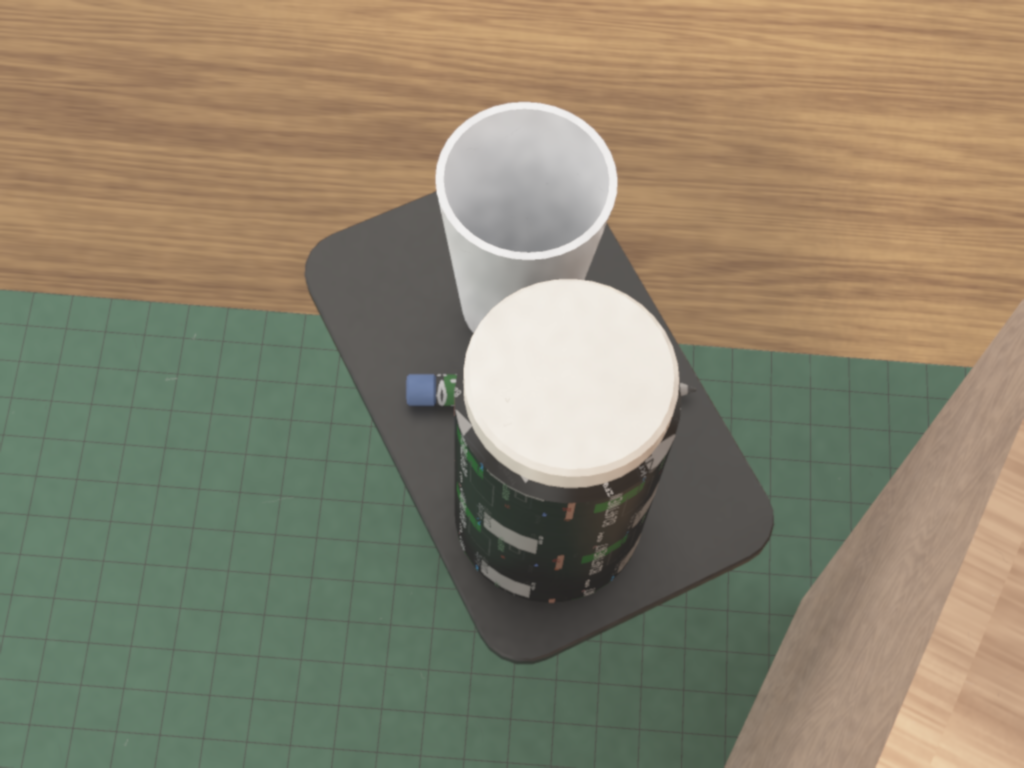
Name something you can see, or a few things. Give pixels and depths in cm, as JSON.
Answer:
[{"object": "jar", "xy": [561, 437], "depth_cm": 54.0}]

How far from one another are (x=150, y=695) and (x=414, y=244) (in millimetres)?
276

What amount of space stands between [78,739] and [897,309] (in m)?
1.079

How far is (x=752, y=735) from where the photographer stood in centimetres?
73.7

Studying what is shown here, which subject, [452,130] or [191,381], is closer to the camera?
[191,381]

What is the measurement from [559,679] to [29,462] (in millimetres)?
310

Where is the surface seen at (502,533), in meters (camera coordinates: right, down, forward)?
(-0.004, 0.057, 0.603)

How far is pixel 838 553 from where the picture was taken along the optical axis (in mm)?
759

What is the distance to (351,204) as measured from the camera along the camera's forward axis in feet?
5.511

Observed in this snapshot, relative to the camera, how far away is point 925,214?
1.698 meters

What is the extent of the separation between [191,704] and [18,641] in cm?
9.7

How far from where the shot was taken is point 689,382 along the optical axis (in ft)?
2.354

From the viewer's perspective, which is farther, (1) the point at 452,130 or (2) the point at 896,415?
(1) the point at 452,130

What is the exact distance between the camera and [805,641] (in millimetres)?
702

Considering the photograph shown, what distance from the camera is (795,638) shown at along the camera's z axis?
0.765 meters

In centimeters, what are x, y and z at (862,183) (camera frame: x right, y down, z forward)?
(37.7, -21.6, 171.1)

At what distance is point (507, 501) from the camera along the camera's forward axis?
0.568 m

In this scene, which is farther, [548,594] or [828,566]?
[828,566]
